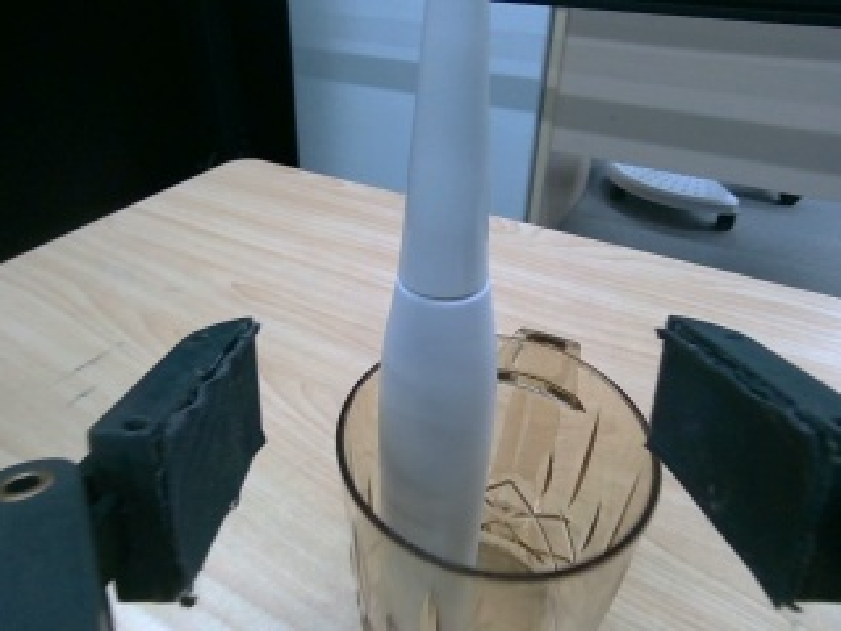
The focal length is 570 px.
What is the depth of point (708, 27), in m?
1.092
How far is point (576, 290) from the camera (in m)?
0.375
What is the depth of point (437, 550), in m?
0.131
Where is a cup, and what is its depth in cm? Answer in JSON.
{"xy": [574, 479], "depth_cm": 17.6}
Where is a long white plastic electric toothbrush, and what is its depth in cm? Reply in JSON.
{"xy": [440, 345], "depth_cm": 10.2}
